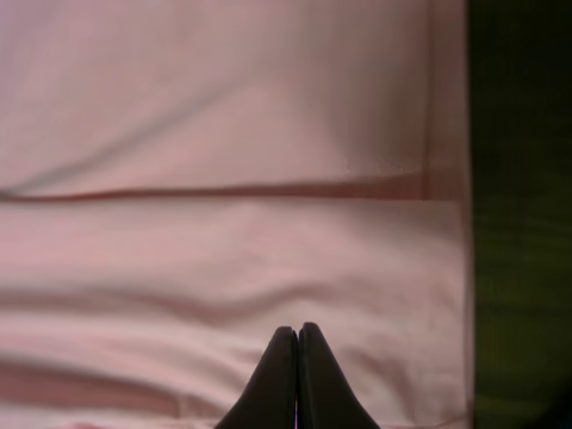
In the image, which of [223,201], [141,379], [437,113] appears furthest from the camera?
[141,379]

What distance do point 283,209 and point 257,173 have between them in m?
0.018

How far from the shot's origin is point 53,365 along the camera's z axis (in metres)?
0.192

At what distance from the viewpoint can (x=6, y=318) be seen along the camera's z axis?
0.629 ft

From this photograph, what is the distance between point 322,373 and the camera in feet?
0.225

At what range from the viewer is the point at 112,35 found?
15.8cm

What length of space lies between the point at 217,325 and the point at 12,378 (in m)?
0.115

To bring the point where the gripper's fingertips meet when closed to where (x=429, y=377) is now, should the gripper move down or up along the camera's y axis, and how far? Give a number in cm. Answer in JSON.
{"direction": "down", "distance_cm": 3.4}

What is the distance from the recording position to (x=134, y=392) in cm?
18.6

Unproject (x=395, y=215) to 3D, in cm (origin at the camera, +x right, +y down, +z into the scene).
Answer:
(4.3, 0.0, 15.1)

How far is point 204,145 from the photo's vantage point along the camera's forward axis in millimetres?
160

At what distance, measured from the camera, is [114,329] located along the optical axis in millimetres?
182

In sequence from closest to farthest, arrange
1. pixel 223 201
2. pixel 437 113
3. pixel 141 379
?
pixel 437 113, pixel 223 201, pixel 141 379

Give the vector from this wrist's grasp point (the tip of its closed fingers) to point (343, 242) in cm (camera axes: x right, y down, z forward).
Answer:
(2.1, -2.3, 6.1)

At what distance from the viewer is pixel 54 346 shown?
19.0cm

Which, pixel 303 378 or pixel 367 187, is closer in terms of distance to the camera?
pixel 303 378

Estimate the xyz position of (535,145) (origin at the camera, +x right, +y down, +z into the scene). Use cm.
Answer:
(9.1, -2.5, 13.8)

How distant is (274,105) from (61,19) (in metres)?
0.097

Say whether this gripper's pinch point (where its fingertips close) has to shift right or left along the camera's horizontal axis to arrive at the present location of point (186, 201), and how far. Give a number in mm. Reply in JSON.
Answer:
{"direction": "left", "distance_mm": 44}

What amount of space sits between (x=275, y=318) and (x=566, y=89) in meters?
0.141

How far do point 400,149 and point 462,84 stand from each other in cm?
3.2

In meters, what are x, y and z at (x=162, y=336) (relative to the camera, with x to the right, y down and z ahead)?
(-0.056, 0.056, 0.178)

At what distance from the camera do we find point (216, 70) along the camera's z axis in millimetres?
153

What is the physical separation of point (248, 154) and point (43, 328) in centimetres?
13.3

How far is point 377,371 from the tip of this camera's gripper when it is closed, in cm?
8.4

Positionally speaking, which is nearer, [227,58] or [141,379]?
[227,58]

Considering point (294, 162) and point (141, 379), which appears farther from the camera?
point (141, 379)
